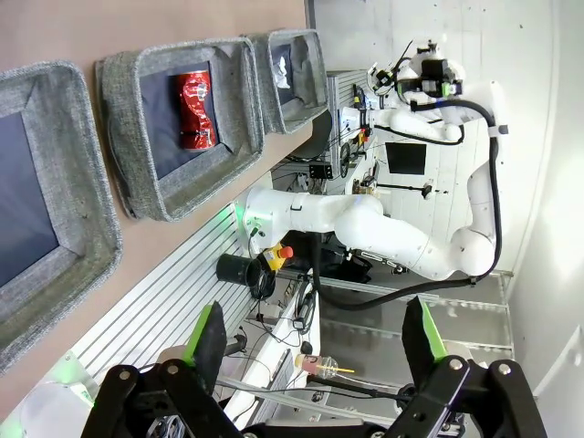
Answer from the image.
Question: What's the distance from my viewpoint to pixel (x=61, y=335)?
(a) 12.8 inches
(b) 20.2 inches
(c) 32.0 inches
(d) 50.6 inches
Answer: a

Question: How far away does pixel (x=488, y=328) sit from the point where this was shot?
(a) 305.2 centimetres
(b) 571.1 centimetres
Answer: a

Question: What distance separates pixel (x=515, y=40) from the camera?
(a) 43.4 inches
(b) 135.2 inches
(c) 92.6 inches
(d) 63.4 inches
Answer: c

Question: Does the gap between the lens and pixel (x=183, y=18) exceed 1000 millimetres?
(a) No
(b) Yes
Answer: a

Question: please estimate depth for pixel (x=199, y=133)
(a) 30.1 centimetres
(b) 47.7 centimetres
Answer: b

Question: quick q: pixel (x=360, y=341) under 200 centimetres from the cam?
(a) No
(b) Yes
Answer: a

